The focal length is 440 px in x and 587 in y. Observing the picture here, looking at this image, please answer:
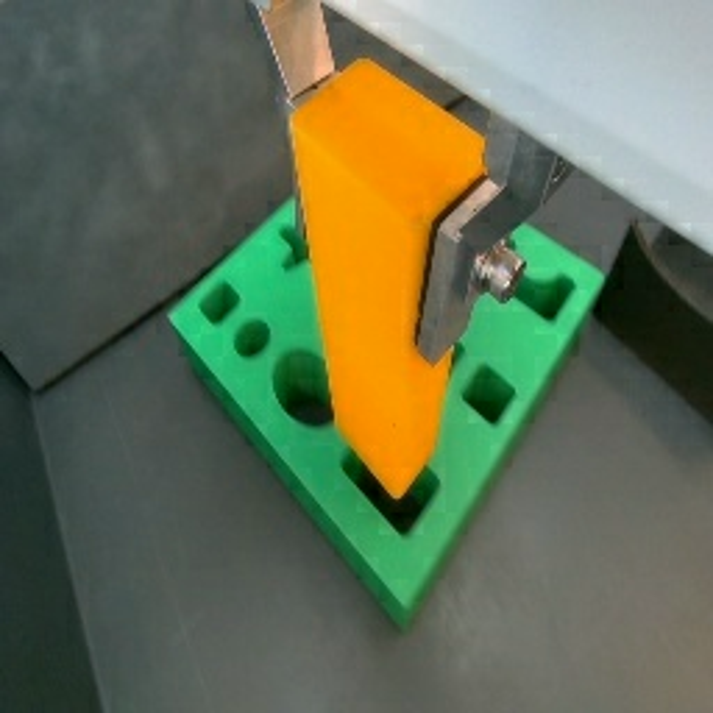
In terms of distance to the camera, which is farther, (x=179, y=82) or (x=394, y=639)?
(x=179, y=82)

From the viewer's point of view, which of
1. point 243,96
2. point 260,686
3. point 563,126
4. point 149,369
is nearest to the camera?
point 563,126

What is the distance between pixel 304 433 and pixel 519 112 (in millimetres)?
220

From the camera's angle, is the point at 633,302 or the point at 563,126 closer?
the point at 563,126

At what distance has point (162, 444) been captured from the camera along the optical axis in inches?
13.22

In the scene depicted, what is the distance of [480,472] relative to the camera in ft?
0.839

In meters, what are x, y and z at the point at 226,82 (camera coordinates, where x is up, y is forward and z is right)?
(0.193, 0.401, -0.112)

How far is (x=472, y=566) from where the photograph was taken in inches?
10.98

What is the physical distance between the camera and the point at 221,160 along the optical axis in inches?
15.97

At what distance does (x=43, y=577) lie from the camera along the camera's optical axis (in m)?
0.273

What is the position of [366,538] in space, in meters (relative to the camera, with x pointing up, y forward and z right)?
(-0.075, 0.243, 0.010)

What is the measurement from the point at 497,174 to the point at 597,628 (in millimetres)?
247

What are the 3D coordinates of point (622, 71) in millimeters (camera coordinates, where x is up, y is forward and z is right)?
(30, 61, 38)

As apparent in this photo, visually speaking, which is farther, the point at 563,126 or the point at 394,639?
the point at 394,639

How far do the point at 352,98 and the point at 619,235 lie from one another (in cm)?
36.8

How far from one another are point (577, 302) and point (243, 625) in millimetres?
278

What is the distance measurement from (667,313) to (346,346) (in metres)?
0.263

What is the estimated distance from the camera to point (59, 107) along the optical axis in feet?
1.151

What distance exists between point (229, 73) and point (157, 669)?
1.207ft

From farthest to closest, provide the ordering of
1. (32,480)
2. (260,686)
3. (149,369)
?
(149,369)
(32,480)
(260,686)

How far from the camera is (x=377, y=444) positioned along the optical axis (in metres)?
0.205

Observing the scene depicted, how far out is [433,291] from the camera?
12.0 centimetres

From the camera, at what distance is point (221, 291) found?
34.3cm
